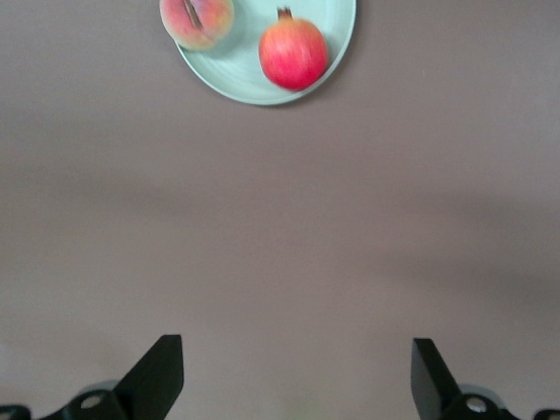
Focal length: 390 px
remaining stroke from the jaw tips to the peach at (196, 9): 0.289 meters
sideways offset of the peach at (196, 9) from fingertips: 0.127 meters to the left
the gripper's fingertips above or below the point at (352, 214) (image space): below
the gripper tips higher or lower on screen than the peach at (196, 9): lower
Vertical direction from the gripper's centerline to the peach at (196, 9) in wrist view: up
